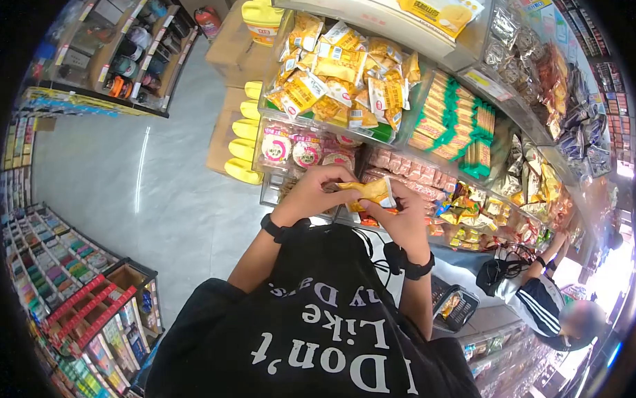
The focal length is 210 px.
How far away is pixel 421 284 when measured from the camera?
33.2 cm

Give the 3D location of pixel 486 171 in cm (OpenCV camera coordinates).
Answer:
(45.0, -7.9, 43.7)

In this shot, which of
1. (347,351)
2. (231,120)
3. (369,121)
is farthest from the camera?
(231,120)

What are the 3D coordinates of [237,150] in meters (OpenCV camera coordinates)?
(-0.296, -0.177, 0.727)

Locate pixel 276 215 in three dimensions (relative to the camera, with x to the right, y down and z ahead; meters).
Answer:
(-0.072, 0.028, 0.363)

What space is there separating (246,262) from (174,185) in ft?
4.515

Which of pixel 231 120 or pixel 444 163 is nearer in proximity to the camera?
pixel 444 163

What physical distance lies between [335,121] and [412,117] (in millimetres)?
164

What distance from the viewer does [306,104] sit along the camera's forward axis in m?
0.353

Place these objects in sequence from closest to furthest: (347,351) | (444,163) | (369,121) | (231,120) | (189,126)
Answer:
(347,351), (369,121), (444,163), (231,120), (189,126)

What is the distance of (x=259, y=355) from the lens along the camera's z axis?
0.181 m

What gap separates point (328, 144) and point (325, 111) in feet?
0.661

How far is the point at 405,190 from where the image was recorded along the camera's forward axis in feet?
1.050

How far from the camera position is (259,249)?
356 mm

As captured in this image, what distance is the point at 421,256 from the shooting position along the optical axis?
0.320 metres

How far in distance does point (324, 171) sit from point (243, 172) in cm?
48.1

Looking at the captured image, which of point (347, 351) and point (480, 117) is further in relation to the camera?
point (480, 117)

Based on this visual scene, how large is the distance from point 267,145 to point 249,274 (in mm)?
343

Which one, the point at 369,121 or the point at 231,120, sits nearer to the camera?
the point at 369,121

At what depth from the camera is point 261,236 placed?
1.200 feet

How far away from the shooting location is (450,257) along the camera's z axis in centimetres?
111.8

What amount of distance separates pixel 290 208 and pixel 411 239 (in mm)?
210

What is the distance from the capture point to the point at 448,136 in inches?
17.17
